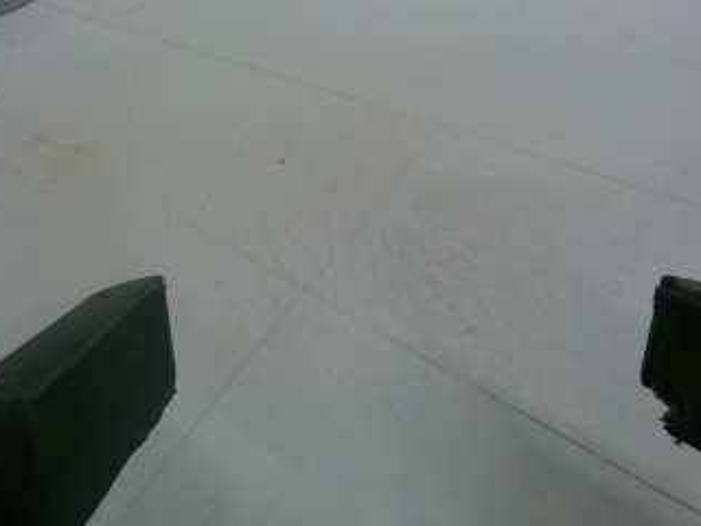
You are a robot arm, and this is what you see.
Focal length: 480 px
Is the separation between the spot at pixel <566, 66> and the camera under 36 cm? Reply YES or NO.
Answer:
YES
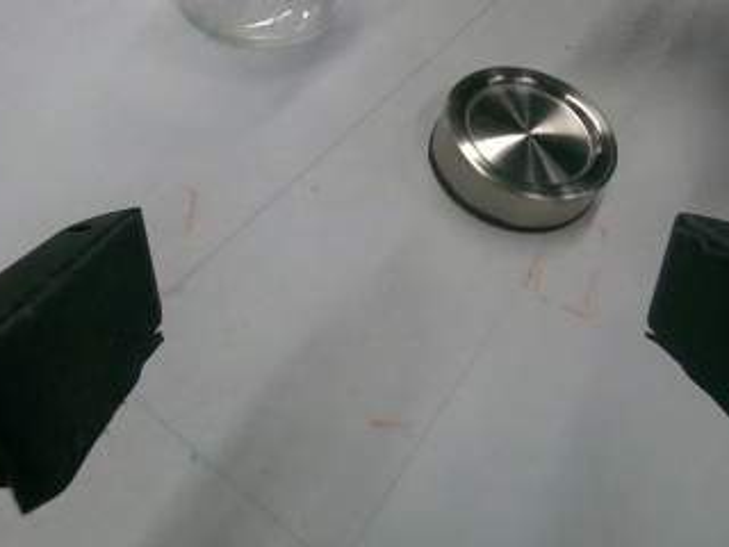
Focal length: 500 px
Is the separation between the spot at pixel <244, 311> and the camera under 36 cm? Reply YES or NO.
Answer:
YES
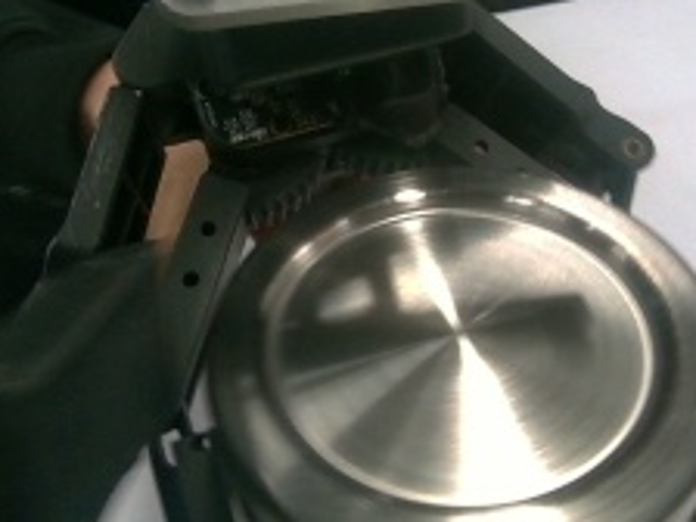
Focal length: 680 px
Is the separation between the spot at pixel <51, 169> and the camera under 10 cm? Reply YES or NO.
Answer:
NO
